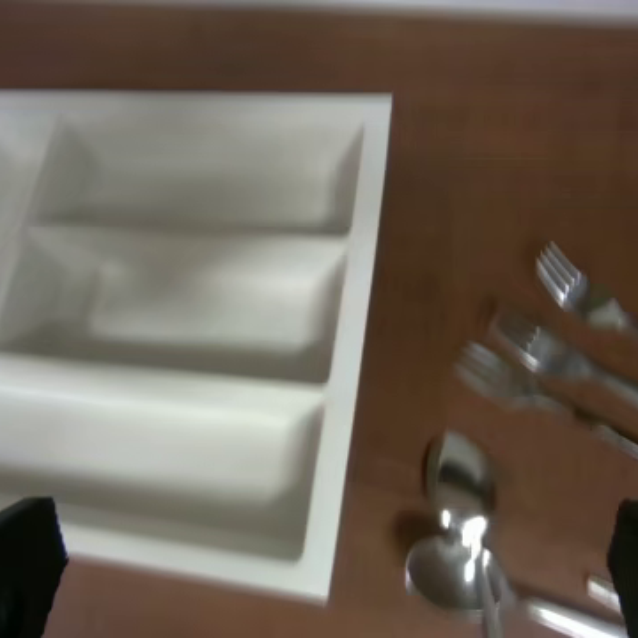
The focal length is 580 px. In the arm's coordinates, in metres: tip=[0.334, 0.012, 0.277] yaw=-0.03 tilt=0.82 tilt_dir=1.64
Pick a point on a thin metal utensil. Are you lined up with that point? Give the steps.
Thin metal utensil: at (580, 295)
Going straight down, the gripper lands at: (379, 543)
Error right in the picture ~ 0.144 m
Error up in the picture ~ 0.163 m
Picture right, in the arm's axes = (cos(yaw), sin(yaw)) = (cos(-0.03), sin(-0.03)) = (1.000, -0.030)
Picture up, in the arm's axes = (-sin(yaw), cos(yaw)) = (0.030, 1.000)
Move = error right * picture right + error up * picture up = 0.144 * (1.000, -0.030) + 0.163 * (0.030, 1.000) = (0.149, 0.159) m
Goal = tip + move = (0.334, 0.012) + (0.149, 0.159) = (0.483, 0.171) m
Length of the move = sqrt(0.149**2 + 0.159**2) = 0.218 m
Lined up (within 0.02 m)? 0.218 >= 0.02, so no
